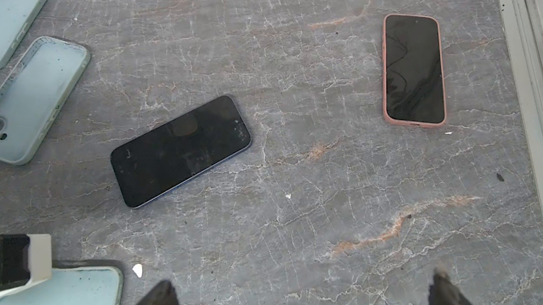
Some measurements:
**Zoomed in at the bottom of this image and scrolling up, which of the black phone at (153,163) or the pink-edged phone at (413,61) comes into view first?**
the black phone

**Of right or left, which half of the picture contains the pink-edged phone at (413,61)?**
right

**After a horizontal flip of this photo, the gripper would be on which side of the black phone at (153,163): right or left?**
left

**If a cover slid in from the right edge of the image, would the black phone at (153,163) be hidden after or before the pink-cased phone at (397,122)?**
after

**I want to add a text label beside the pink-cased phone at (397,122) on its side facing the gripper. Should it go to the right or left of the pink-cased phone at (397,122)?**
left

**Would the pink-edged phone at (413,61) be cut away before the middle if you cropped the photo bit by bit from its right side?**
yes

